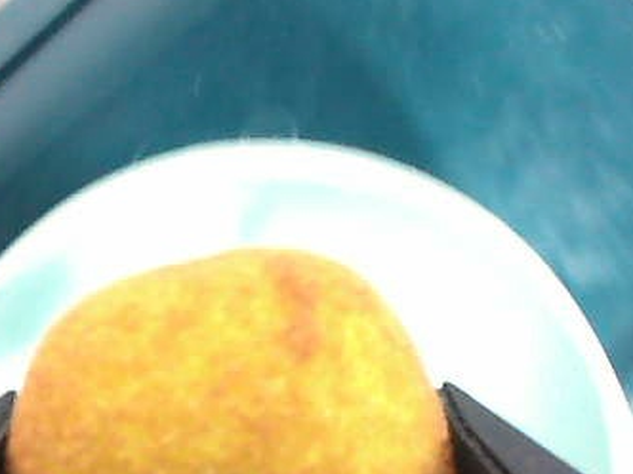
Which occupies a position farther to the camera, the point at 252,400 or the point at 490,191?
the point at 490,191

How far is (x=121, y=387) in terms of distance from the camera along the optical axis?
0.10 meters

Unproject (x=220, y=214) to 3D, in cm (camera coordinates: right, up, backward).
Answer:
(-2.1, 0.5, -18.5)

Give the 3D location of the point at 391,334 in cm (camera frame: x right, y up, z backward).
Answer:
(0.9, -1.2, -11.2)

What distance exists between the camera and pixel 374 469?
10.0cm

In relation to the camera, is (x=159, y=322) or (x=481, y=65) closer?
(x=159, y=322)

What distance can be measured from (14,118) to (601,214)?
0.13 meters

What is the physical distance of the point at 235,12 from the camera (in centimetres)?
19.3

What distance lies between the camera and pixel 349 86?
0.20 meters

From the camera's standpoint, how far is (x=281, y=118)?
0.20 m

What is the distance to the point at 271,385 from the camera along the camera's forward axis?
98mm

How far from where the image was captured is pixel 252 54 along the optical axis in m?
0.19

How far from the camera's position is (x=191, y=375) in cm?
9.7

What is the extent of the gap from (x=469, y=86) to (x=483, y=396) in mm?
71

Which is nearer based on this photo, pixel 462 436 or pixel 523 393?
pixel 462 436

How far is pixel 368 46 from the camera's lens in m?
0.20

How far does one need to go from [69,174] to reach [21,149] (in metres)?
0.01

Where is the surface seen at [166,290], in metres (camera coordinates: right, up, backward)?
(-0.018, -0.007, -0.106)

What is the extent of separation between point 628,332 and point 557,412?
0.02 metres

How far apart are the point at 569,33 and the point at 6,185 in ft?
0.43

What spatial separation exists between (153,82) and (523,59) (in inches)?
3.27
